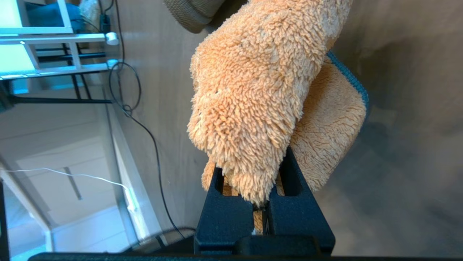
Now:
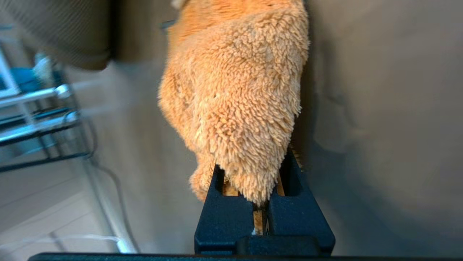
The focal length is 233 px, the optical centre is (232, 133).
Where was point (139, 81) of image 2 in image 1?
hidden
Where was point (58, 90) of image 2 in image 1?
[107, 36]
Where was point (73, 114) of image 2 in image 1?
[115, 62]
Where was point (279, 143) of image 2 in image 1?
moved
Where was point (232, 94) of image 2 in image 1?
moved
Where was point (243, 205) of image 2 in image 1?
on the gripper
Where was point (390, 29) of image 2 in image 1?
out of view
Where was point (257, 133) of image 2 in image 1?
moved
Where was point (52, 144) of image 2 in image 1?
[82, 85]
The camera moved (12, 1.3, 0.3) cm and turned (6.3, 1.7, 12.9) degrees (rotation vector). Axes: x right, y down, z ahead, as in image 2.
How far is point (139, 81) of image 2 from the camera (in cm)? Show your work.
In image 1: hidden, so can't triangulate
Estimated depth ≈ 29.6 cm
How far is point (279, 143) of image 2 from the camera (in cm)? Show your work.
In image 1: it moved, so can't triangulate
Estimated depth ≈ 8.5 cm
